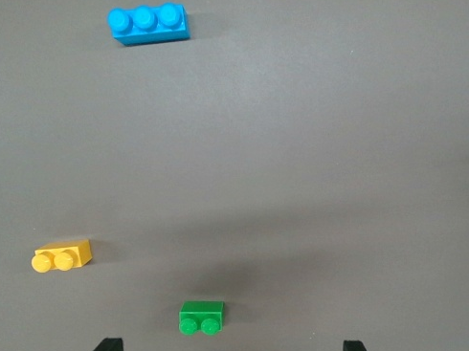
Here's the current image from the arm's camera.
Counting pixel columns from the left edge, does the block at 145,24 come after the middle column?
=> no
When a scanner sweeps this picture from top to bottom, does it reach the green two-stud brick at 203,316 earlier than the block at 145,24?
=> no
